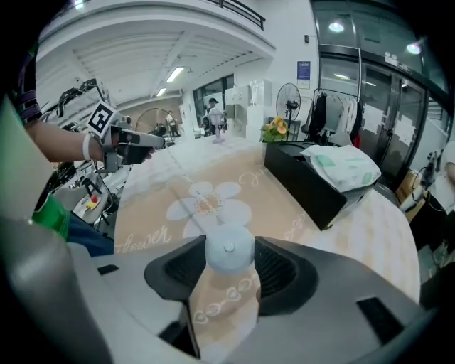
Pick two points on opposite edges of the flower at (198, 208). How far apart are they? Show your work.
Physical size ≈ 15.9 cm
Edges: (166, 217), (237, 199)
Apparent size = √((237 - 166)² + (217 - 199)²) = 73 px
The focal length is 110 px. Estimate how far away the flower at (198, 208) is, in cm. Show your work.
Depth = focal length · physical size / apparent size = 110 · 15.9 / 73 = 24.0 cm
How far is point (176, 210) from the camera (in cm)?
21.8
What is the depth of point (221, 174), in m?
0.325
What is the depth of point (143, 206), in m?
0.229
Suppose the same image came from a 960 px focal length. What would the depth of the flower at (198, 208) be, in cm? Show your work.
Depth = focal length · physical size / apparent size = 960 · 15.9 / 73 = 209.1 cm
